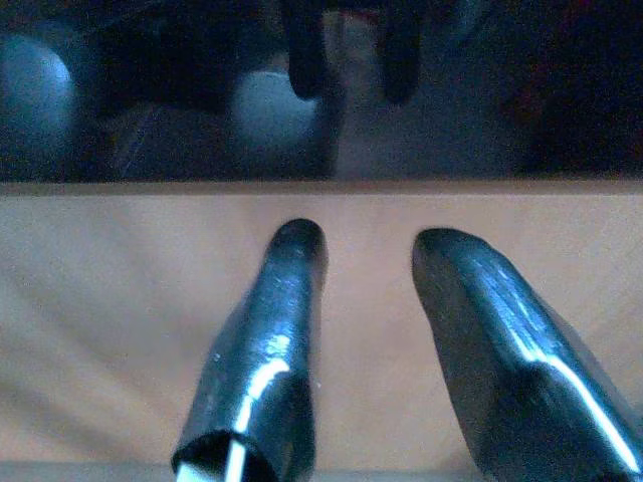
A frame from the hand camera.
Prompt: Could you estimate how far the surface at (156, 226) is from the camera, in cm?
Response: 19.8

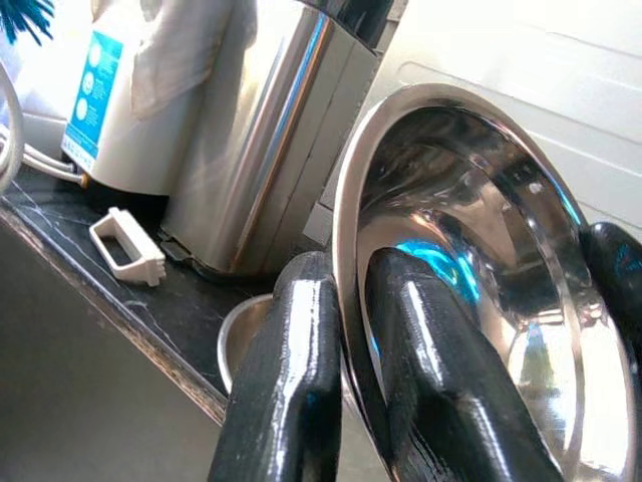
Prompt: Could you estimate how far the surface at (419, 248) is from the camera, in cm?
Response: 16.6

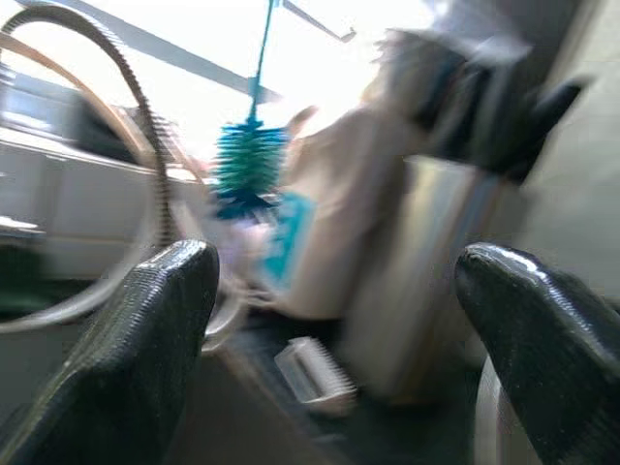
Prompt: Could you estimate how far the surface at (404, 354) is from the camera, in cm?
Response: 35.2

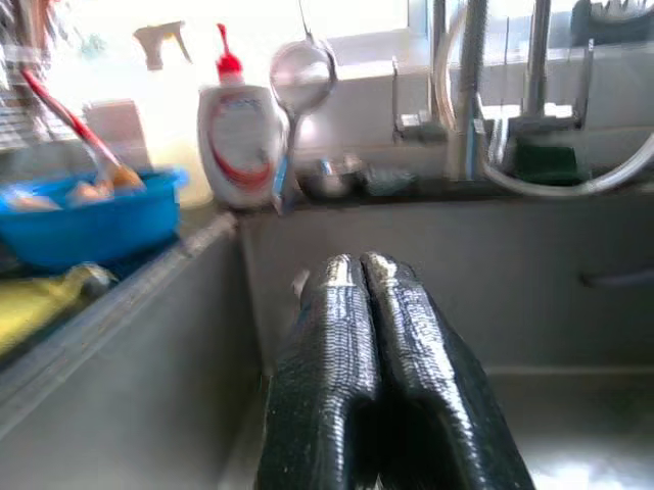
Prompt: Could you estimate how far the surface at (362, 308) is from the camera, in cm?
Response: 7.0

